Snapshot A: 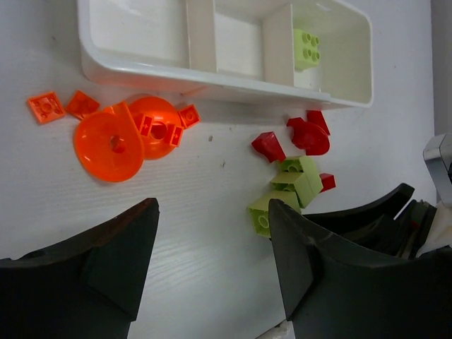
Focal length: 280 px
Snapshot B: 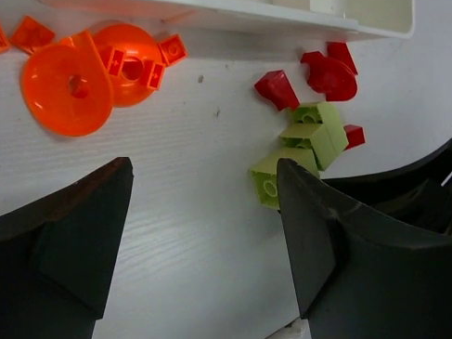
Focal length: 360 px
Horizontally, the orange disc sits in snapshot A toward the left.
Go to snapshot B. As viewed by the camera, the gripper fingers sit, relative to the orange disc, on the right.
